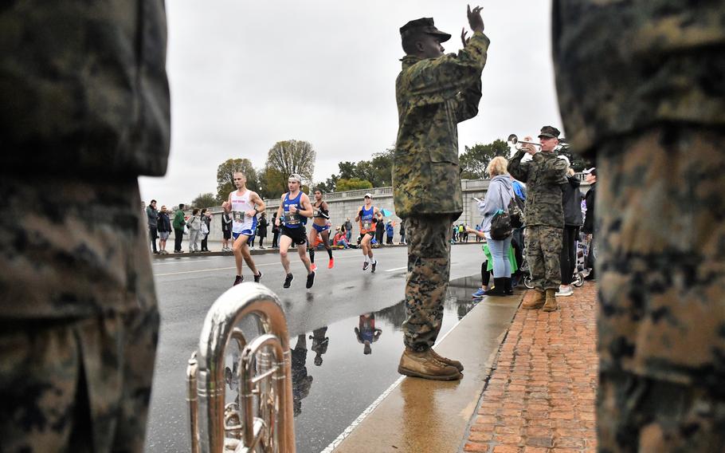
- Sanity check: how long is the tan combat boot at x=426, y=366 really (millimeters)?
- ~325 millimeters
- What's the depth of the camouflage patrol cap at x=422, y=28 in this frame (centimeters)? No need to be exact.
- ~409 centimeters
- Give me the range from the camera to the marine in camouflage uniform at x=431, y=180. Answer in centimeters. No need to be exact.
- ~390 centimeters
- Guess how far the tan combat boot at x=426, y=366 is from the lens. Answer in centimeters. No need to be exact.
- ~395 centimeters
